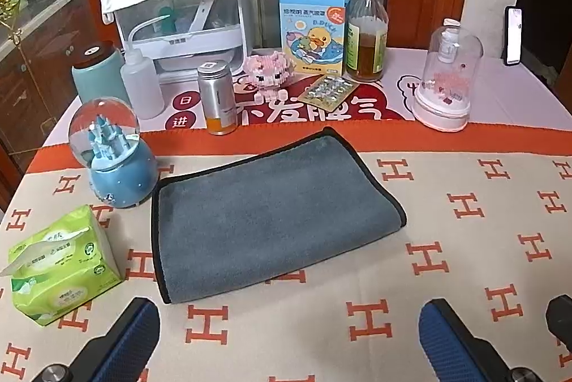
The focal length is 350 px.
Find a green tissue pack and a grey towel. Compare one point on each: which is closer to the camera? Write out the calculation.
Green tissue pack: pixel (65, 264), depth ≈ 32.9 cm
Grey towel: pixel (251, 221), depth ≈ 41.9 cm
Comparison: 32.9 < 41.9
Closer to the camera: green tissue pack
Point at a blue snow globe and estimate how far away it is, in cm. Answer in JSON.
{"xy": [103, 136], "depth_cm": 39.3}
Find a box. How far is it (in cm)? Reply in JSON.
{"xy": [314, 4], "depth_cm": 53.8}
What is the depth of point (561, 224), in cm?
40.6
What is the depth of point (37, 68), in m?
0.789
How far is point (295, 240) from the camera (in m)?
0.392
